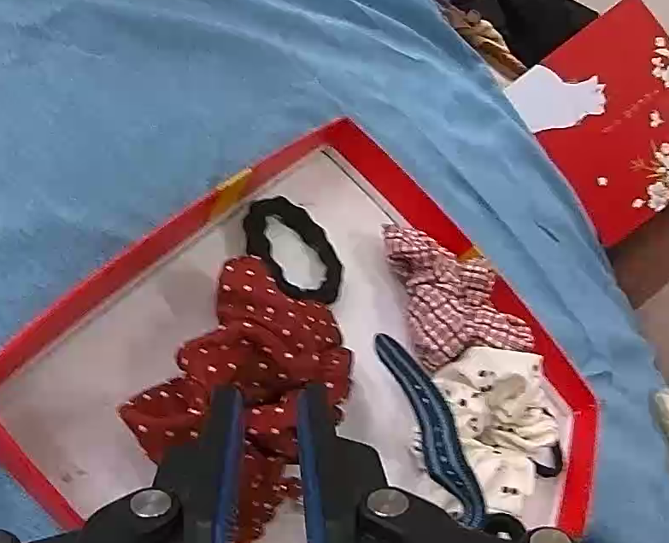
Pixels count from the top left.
Seen from the camera, of pixel x=50, y=147 and pixel x=535, y=50 the further one is pixel x=535, y=50.
In the real scene, pixel x=337, y=402 and pixel x=535, y=50 are separated by 67 centimetres, point to point.
Pixel x=536, y=495 appears at a camera distance of 27 centimetres.
Looking at pixel x=414, y=95 and pixel x=337, y=402, the one further back is pixel x=414, y=95.
As the crow flies, pixel x=526, y=405 to pixel x=414, y=95 is 33 centimetres.
The image puts pixel x=526, y=405 at a depth of 23 centimetres.
Pixel x=454, y=401 appears at a camera distance of 22 centimetres.
